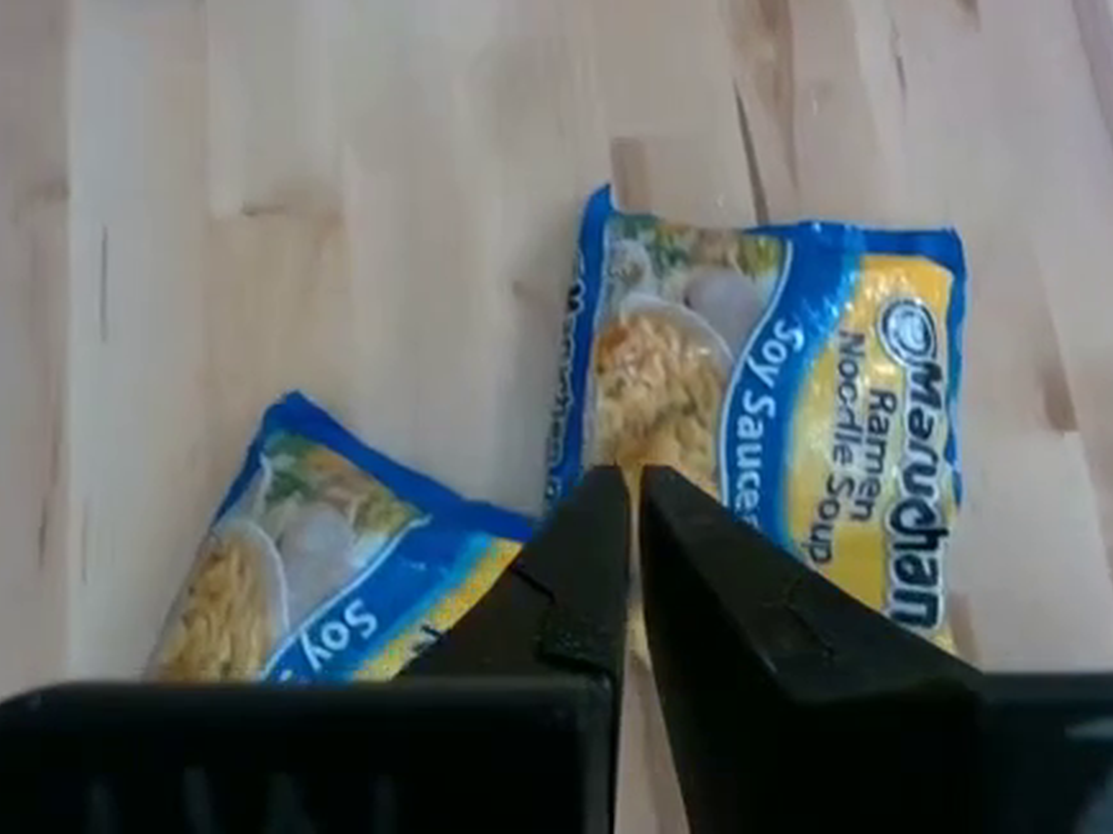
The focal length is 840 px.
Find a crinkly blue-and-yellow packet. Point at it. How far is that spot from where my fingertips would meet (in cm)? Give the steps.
Where the fingertips would meet: pixel (649, 511), depth: about 10.9 cm
Crinkly blue-and-yellow packet: pixel (763, 338), depth: about 22.9 cm
Forward = object depth - fingertip depth = 22.9 - 10.9 = 12.0 cm
Right of the fingertips: about 4.3 cm
Down from the fingertips: about -2.7 cm
Total distance = sqrt(forward^2 + right^2 + down^2) = sqrt(12.0^2 + 4.3^2 + (-2.7)^2) = 13.0 cm
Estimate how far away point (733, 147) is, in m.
0.27
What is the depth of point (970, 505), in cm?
24.8
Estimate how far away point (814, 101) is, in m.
0.27
